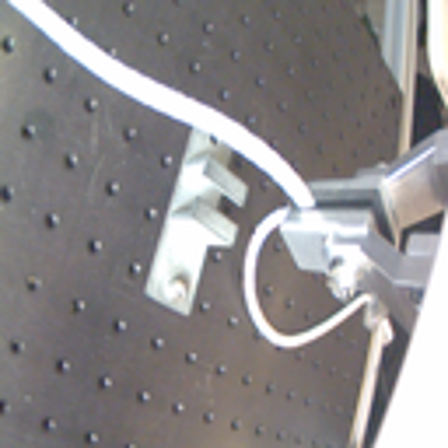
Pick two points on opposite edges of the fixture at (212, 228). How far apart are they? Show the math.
Actual size ≈ 3.8 cm
Opposite edges: (169, 216), (236, 236)
Size in the image = √((236 - 169)² + (236 - 216)²) = 70 px
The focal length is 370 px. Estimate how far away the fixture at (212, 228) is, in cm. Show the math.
Depth = focal length · actual size / size in the image = 370 · 3.8 / 70 = 20.1 cm
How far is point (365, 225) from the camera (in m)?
0.11
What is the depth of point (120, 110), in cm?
19.4
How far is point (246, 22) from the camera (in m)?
0.25
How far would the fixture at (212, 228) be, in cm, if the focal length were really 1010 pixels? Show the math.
Depth = focal length · actual size / size in the image = 1010 · 3.8 / 70 = 54.8 cm
